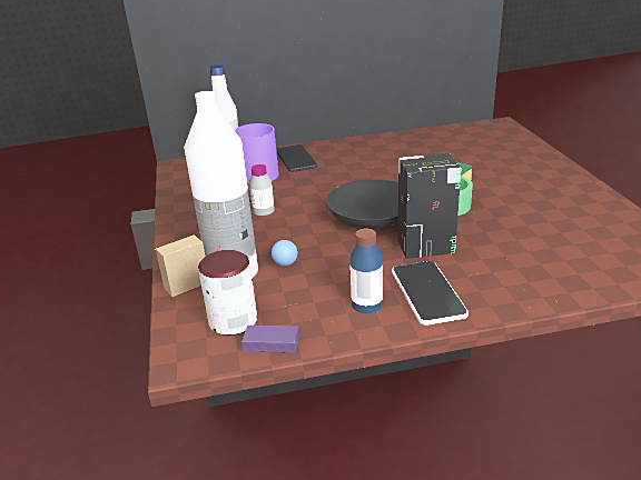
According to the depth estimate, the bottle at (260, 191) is 1237 mm from the camera.
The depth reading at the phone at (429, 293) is 983 mm.
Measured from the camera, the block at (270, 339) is 888 mm away.
